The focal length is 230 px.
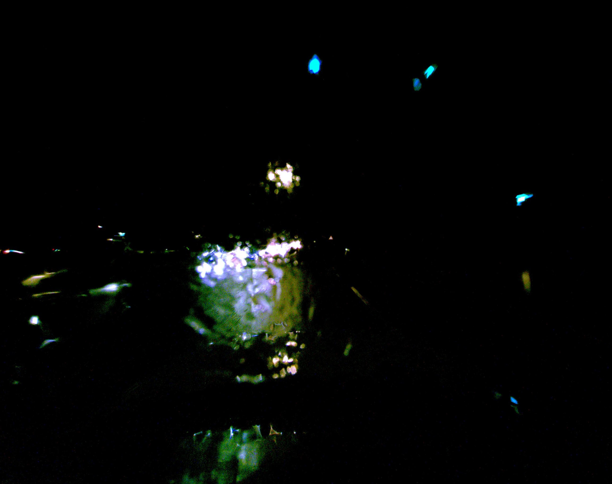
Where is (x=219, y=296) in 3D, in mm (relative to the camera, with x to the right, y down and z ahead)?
(-2861, 1722, 7234)

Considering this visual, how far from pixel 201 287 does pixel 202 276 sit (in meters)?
3.72

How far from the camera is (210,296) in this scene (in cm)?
716

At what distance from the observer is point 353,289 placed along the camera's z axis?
7.90m

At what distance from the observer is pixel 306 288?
8189 millimetres

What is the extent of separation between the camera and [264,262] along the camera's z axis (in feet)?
64.0

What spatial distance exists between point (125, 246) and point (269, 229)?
41.3ft

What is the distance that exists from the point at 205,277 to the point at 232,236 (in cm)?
627

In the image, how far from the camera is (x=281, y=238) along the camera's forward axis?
1003 inches

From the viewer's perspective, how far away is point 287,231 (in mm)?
25578

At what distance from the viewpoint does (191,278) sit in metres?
11.6

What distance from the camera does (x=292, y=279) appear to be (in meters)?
10.1

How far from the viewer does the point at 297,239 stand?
1015 inches

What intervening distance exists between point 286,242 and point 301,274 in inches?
546

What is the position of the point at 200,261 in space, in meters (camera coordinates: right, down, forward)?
(-11.06, 2.10, 23.02)

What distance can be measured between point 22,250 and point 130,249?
1307 inches

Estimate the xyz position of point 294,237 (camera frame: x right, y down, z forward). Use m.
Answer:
(-1.75, -0.33, 25.50)
